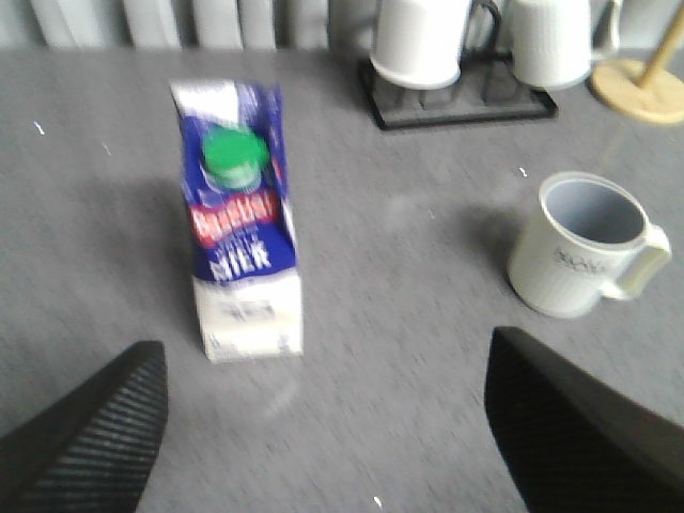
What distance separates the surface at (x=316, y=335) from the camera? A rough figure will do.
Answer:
0.44 meters
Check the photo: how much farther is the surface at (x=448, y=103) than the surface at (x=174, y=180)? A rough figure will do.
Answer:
0.12 meters
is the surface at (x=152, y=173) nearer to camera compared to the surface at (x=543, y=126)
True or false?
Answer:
True
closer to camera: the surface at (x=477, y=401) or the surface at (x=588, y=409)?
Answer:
The surface at (x=588, y=409)
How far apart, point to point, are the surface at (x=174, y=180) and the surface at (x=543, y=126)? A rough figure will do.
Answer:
0.44 meters
